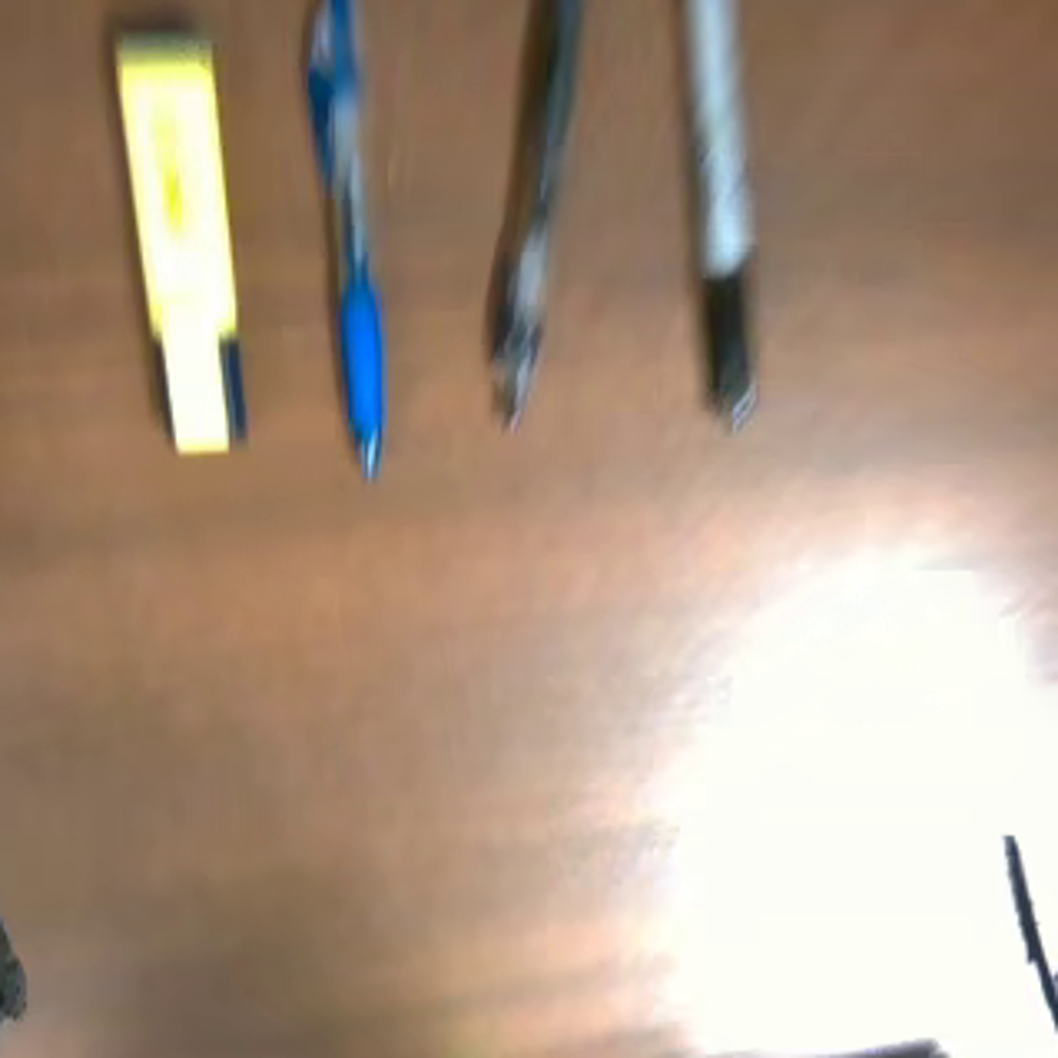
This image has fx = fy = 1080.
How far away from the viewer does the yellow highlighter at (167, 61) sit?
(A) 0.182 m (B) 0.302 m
(B) 0.302 m
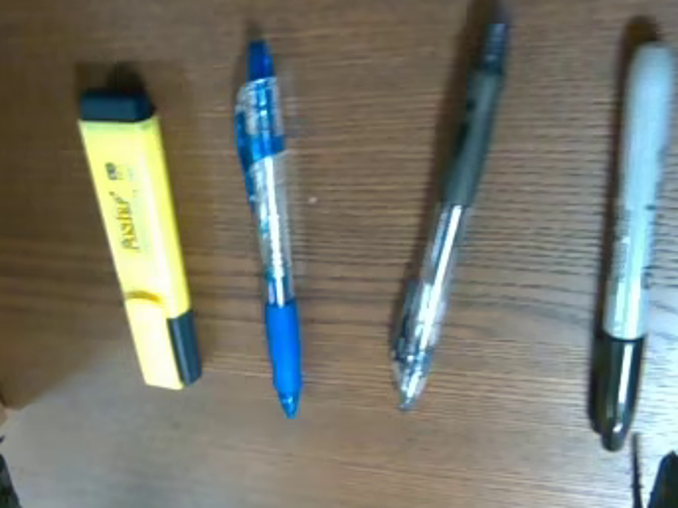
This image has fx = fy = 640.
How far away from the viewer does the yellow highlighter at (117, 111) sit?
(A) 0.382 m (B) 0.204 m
(B) 0.204 m
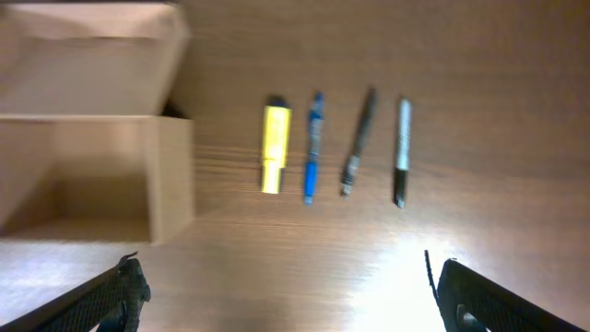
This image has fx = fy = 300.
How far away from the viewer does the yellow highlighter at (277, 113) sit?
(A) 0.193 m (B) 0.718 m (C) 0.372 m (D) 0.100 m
(C) 0.372 m
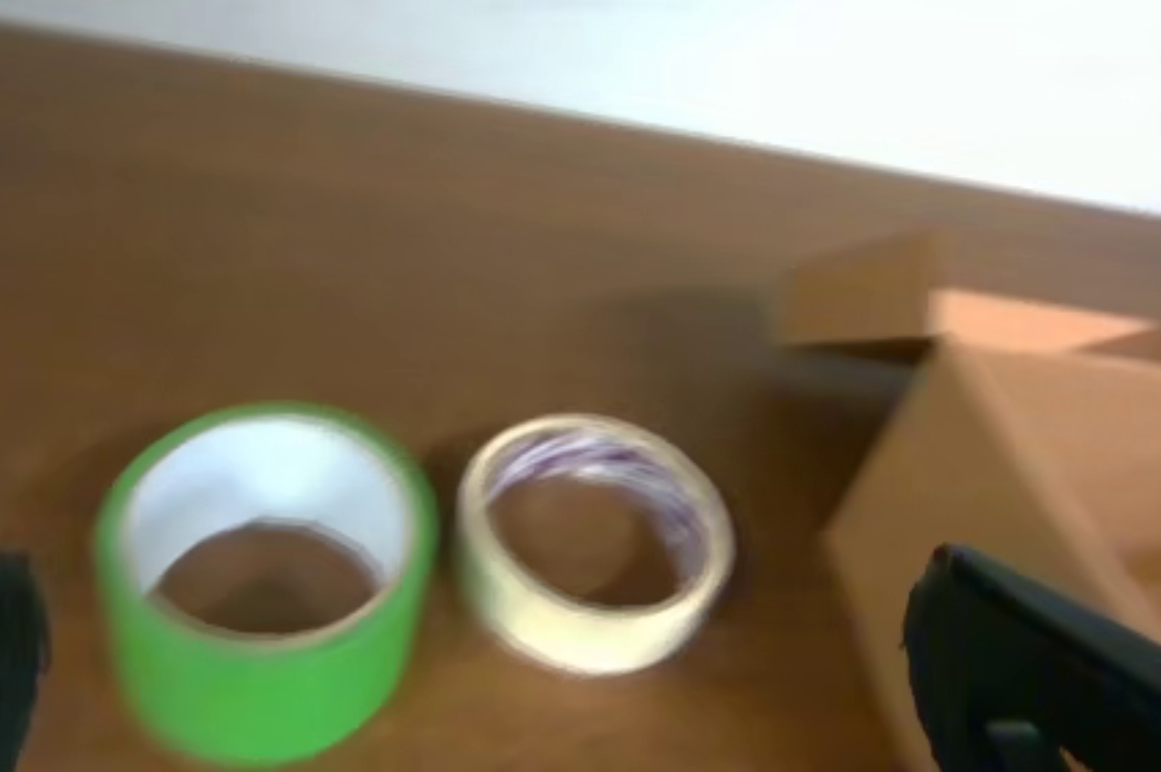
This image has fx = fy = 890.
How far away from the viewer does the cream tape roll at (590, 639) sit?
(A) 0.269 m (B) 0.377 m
(A) 0.269 m
